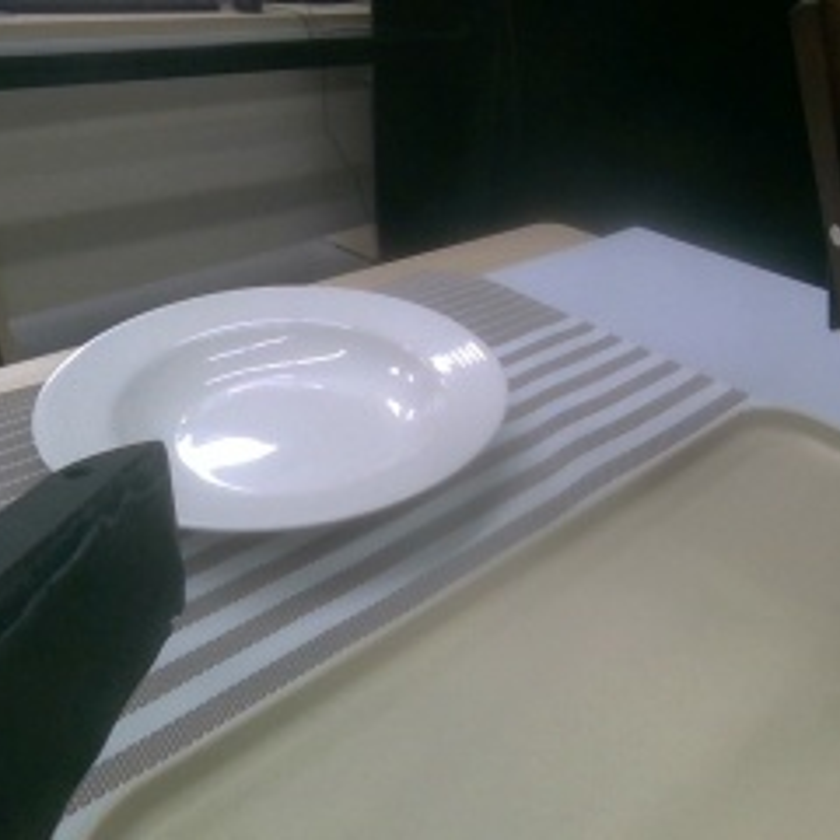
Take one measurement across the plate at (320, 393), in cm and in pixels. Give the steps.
Actual size ≈ 20.5 cm
Opposite edges: (36, 409), (502, 409)
Size in the image = 502 − 36 = 466 px
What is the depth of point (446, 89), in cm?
145.5
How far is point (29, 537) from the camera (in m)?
0.067
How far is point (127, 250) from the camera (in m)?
1.488
